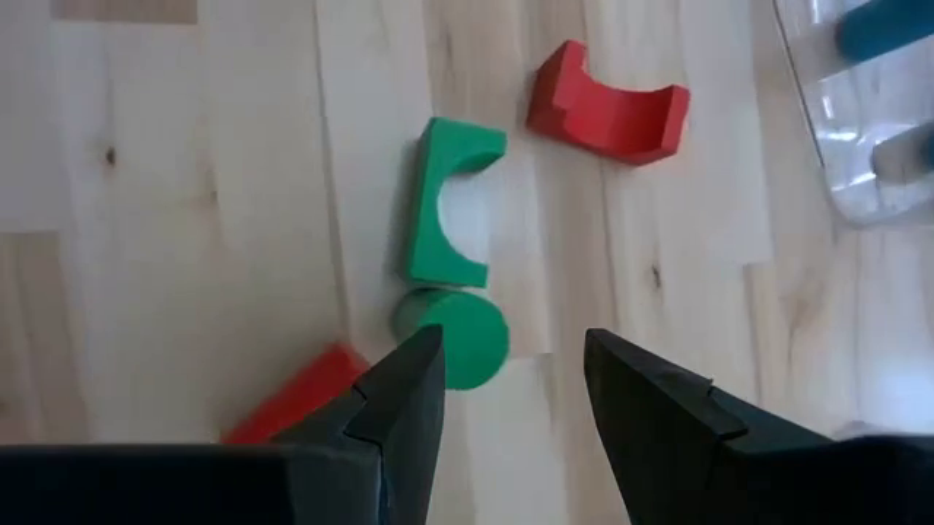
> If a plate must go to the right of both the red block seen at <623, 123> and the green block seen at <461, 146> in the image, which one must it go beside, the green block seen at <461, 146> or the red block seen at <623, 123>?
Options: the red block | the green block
the red block
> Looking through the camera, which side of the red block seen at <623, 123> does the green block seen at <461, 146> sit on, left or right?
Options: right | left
left
